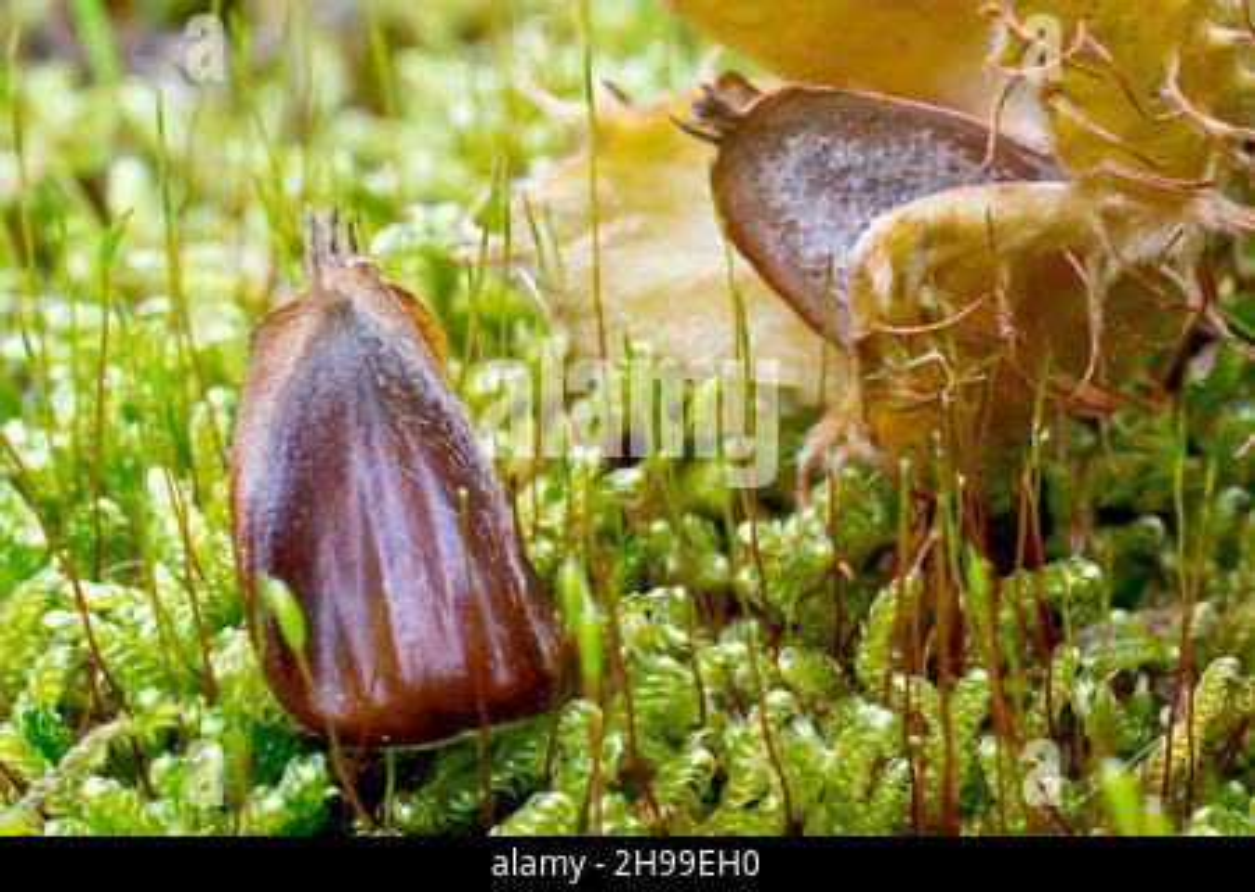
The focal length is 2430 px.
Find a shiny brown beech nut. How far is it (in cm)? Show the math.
Position in the image: (377, 525)
Opposite edges: (310, 229), (444, 737)
Apparent span = √((444 - 310)² + (737 - 229)²) = 525 px
True span ≈ 1.5 cm
Depth = focal length · true span / apparent span = 2430 · 1.5 / 525 = 6.9 cm
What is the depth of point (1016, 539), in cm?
8.2
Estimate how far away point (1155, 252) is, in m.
0.075
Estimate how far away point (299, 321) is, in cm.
7.1
